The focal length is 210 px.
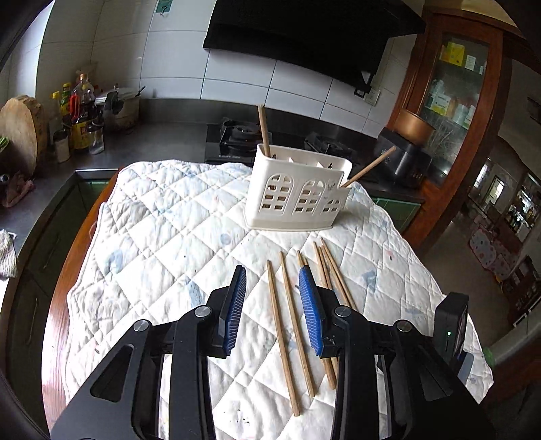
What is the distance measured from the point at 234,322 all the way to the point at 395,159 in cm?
108.4

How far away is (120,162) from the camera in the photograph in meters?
0.497

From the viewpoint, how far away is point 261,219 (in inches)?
15.06

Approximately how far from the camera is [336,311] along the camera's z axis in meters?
0.077

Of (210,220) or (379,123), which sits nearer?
(210,220)

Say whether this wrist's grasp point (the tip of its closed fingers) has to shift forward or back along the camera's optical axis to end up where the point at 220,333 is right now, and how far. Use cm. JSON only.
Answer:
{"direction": "back", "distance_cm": 6.0}

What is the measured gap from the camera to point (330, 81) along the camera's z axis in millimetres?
937

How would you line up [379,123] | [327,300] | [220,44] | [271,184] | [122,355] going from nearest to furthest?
[122,355] → [327,300] → [271,184] → [220,44] → [379,123]

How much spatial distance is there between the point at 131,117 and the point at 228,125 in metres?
0.449

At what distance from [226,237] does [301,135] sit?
3.065 feet

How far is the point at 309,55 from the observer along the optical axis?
766 millimetres

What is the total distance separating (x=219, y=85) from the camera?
842 mm

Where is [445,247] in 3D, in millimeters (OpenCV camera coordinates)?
(1870, 303, 1670)

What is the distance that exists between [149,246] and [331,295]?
308 millimetres

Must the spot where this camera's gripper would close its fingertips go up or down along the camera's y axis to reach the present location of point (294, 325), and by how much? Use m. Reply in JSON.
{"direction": "down", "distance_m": 0.108}

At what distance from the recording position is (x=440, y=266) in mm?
1436

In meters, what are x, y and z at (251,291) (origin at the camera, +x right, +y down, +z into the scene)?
(-0.031, 0.104, 0.287)

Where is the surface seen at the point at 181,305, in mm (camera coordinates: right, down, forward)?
(-121, 114, 239)

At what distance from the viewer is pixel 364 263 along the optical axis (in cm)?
39.0

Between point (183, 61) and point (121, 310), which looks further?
point (183, 61)

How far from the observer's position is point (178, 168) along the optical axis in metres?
0.493

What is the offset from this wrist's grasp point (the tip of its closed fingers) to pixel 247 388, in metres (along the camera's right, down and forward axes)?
(-0.029, 0.157, 0.047)

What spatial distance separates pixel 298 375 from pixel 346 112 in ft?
4.210

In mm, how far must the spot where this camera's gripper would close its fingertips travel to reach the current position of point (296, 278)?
207

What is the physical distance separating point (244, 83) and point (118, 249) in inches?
37.13

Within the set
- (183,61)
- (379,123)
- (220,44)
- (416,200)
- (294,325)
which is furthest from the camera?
(379,123)
